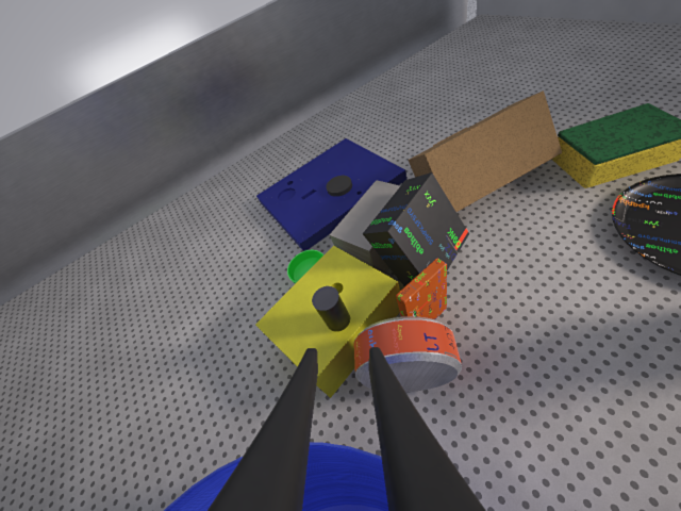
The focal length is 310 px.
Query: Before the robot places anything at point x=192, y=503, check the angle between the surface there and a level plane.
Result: 88°
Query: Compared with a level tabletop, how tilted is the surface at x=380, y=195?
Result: 0°
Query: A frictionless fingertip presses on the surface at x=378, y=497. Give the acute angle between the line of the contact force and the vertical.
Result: 65°
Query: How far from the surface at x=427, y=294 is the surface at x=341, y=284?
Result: 88 mm
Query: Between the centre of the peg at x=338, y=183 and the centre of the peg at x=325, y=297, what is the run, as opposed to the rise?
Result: 237 mm
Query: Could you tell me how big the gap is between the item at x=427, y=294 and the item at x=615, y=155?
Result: 228 mm
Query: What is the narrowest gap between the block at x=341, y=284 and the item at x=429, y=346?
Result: 5 mm
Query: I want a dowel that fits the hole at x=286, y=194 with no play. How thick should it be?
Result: 31 mm
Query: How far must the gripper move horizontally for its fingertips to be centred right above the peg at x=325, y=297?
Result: 79 mm
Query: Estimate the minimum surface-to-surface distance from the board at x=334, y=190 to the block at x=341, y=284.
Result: 68 mm
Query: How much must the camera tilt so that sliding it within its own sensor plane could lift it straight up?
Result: 49°
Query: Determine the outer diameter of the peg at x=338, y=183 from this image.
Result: 39 mm
